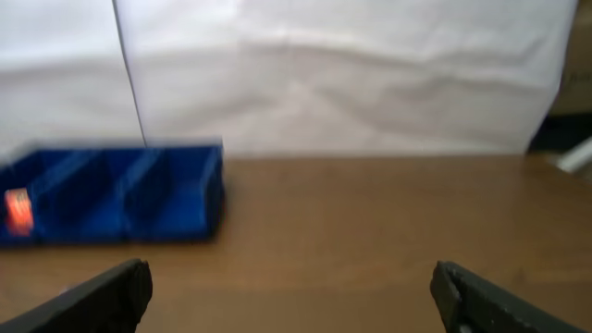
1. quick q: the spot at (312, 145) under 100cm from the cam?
yes
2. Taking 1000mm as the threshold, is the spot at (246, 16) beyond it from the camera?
no
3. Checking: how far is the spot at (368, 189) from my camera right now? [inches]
Its depth is about 20.3in.
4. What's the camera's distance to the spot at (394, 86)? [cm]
Its depth is about 56.8cm.
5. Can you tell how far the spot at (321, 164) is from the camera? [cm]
Around 60.3cm.
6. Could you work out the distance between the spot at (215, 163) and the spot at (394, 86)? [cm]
Straight line: 36.4cm.
